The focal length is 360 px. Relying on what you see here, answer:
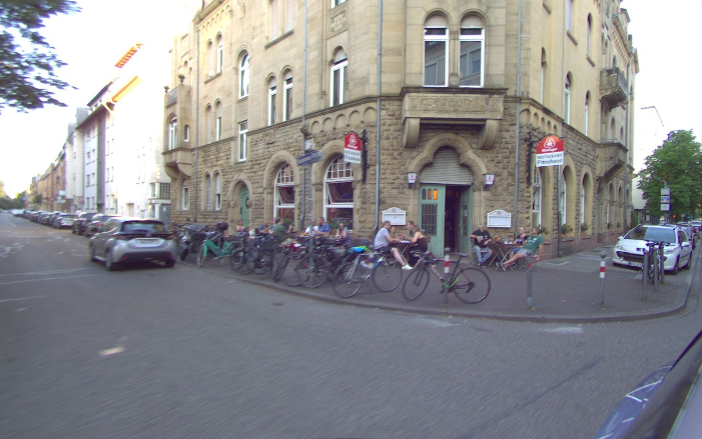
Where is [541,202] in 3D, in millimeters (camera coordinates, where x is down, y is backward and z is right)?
(-463, -14184, 7616)

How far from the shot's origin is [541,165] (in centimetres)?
1393

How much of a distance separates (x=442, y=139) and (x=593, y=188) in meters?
11.5

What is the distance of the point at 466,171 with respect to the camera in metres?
12.2

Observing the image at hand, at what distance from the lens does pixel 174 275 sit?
9524 mm

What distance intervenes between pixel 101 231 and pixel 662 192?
166 ft

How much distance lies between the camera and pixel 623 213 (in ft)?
83.8

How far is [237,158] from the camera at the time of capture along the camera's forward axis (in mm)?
19007

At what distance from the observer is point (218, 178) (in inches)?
812

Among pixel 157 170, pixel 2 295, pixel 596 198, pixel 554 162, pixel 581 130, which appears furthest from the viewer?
pixel 157 170

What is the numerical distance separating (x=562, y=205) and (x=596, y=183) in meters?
6.28

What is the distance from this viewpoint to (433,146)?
11940mm

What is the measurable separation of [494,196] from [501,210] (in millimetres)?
496

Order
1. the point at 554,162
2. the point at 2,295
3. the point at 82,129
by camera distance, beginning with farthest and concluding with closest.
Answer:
the point at 82,129, the point at 554,162, the point at 2,295

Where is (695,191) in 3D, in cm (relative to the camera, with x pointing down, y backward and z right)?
(-233, -3630, 3493)

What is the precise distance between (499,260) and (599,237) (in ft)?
40.6

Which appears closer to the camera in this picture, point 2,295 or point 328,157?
point 2,295

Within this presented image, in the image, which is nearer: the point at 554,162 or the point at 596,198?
the point at 554,162

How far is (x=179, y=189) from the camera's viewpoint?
2447 centimetres

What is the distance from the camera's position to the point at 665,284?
899 centimetres

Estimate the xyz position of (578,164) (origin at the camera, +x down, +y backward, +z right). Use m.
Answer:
(-2.17, -16.19, 10.35)

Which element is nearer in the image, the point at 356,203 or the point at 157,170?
the point at 356,203

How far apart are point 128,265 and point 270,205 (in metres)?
6.60
